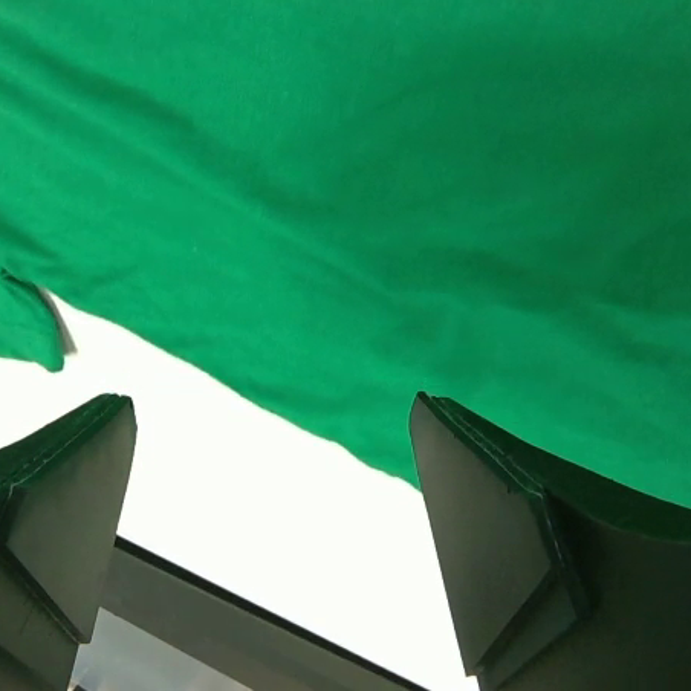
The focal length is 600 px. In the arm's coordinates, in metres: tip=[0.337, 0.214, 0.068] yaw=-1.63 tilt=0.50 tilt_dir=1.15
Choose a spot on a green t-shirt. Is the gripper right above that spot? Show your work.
Green t-shirt: at (360, 185)
Going straight down, the gripper lands at: (353, 269)
Offset right in the picture ≈ -0.001 m
Offset up in the picture ≈ 0.029 m
Picture right, in the arm's axes = (cos(yaw), sin(yaw)) = (cos(-1.63), sin(-1.63)) = (-0.059, -0.998)
Picture up, in the arm's axes = (-sin(yaw), cos(yaw)) = (0.998, -0.059)
Move = offset right × picture right + offset up × picture up = -0.001 × (-0.059, -0.998) + 0.029 × (0.998, -0.059) = (0.029, -0.001) m
Goal = tip + move = (0.337, 0.214) + (0.029, -0.001) = (0.366, 0.213) m
Distance to move = √(0.029² + (-0.001)²) = 0.029 m
Lined up (within 0.02 m)? 0.029 ≥ 0.02, so no
